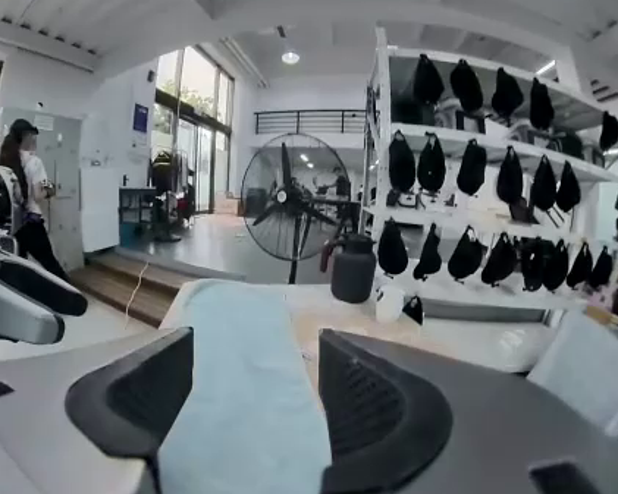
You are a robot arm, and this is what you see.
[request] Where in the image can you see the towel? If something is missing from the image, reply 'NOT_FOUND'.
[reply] (234, 356)
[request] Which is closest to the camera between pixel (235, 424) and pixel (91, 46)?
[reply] pixel (235, 424)
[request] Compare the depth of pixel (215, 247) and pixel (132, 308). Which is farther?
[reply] pixel (215, 247)
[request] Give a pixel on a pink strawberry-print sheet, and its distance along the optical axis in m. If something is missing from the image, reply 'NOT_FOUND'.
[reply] NOT_FOUND
